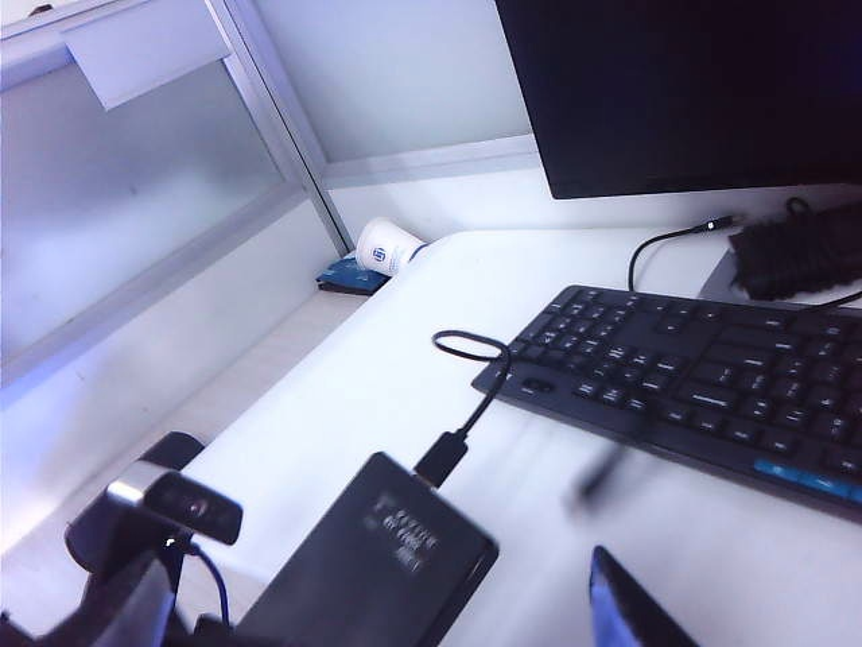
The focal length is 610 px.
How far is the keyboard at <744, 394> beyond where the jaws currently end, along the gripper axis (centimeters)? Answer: Still 22.9 centimeters.
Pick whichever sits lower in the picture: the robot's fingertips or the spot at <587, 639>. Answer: In the picture, the spot at <587, 639> appears lower than the robot's fingertips.
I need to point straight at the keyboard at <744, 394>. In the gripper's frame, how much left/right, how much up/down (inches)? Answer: You'd move 7.3 inches right and 5.7 inches down.
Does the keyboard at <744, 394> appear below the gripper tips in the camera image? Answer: No.
